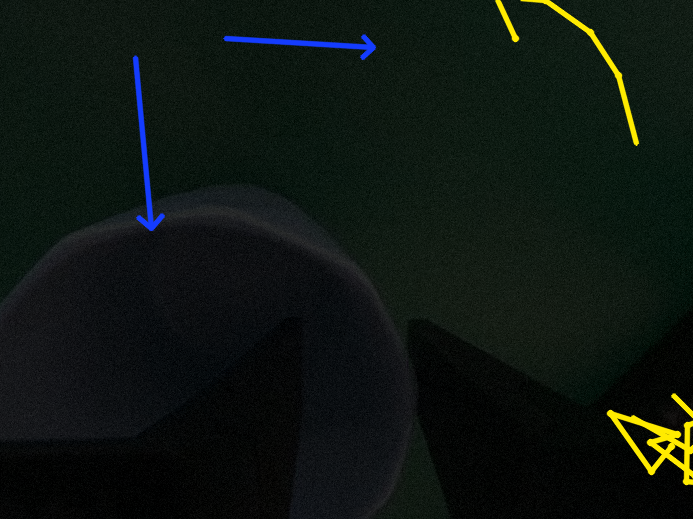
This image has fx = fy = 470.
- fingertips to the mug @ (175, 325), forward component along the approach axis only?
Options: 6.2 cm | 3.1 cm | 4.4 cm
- 4.4 cm
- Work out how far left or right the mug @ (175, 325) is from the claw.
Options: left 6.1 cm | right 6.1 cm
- left 6.1 cm
